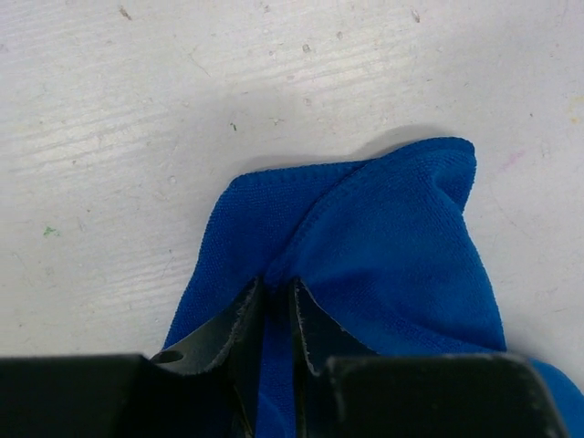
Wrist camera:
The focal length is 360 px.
How far must I translate sideways so my jaws align with the blue towel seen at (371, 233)? Answer in a sentence. I'd say 3.8 centimeters right.
what's the forward distance to the blue towel from the fingertips along the gripper's pointing direction
Tell me briefly. 1.3 centimeters.
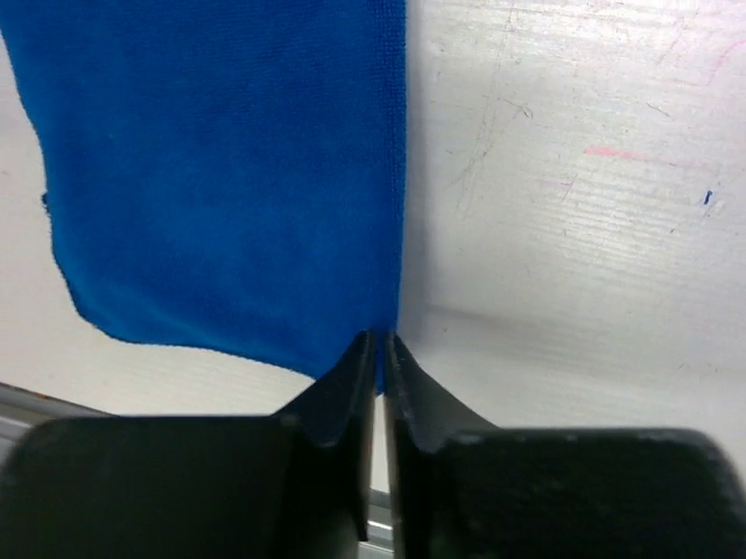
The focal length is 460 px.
How far must I translate sideways so my jaws align with the royal blue towel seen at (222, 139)? Answer in a sentence. I'd say 5.5 centimeters left.
what's the forward distance to the royal blue towel from the fingertips along the gripper's pointing direction
Tell me briefly. 6.1 centimeters.
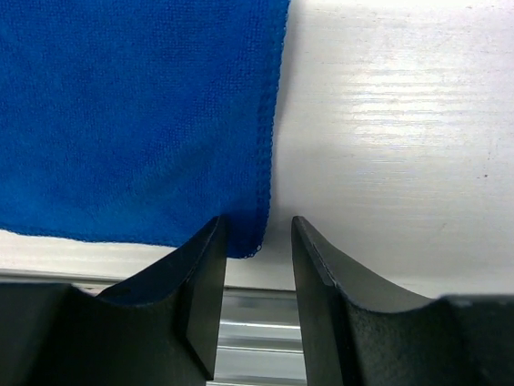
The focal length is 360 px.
How far must I translate sideways so my jaws align with the blue towel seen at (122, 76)? Answer in a sentence. I'd say 5.0 centimeters left.
what's the forward distance to the blue towel from the fingertips along the gripper's pointing direction
Tell me briefly. 3.1 centimeters.
